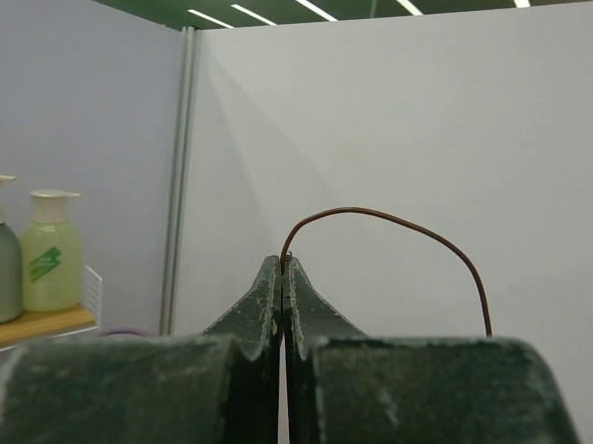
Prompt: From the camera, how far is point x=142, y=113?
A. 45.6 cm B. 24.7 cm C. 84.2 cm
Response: C. 84.2 cm

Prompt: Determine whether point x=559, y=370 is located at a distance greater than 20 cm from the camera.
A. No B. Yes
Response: B. Yes

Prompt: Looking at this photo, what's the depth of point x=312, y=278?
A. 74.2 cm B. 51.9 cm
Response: A. 74.2 cm

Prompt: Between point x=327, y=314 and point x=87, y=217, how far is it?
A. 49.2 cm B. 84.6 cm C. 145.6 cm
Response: B. 84.6 cm

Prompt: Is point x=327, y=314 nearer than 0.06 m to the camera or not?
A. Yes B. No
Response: B. No

